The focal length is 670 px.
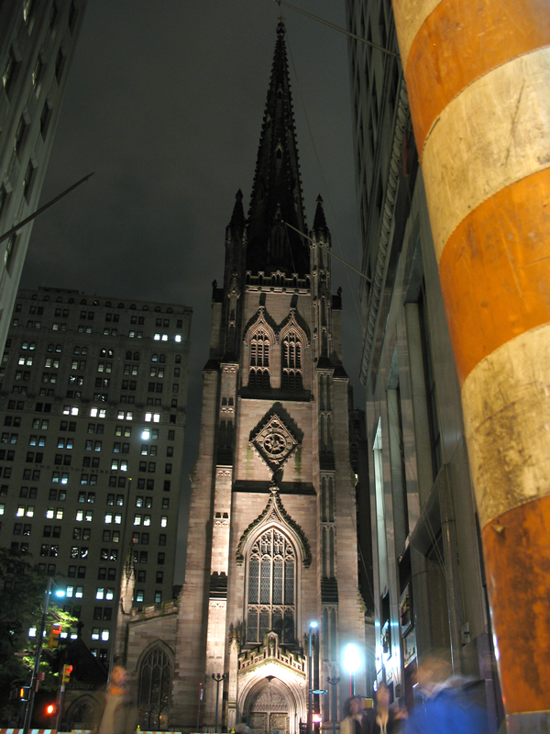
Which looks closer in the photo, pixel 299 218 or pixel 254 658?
pixel 254 658

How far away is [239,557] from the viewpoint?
141ft

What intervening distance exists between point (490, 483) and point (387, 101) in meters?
19.1

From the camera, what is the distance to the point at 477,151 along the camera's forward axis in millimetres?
3424

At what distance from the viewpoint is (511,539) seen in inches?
115

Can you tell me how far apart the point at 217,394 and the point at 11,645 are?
21174 mm

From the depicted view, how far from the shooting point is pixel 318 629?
41.0 m

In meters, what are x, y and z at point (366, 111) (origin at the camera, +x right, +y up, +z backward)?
(3.55, 9.93, -26.03)

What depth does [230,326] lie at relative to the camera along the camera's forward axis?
50156 millimetres

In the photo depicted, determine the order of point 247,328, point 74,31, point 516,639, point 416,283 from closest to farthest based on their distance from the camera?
point 516,639 → point 416,283 → point 74,31 → point 247,328

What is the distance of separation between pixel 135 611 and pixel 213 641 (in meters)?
6.54

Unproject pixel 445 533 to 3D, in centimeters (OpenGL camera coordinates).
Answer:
(321, -314, -1265)

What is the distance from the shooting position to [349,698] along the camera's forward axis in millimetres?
8438

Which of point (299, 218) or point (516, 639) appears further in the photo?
point (299, 218)

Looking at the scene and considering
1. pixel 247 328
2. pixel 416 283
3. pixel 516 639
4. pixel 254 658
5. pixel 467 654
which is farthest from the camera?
pixel 247 328

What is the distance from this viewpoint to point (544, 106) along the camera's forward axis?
3287 millimetres

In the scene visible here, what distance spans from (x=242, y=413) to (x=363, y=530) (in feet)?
94.2

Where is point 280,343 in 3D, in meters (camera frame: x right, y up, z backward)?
(0.38, 1.78, -51.06)

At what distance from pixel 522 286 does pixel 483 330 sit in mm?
275

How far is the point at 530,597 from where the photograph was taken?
9.09 feet

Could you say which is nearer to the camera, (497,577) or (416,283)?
(497,577)

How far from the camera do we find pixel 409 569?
17.6 meters

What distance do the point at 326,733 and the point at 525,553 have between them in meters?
39.9
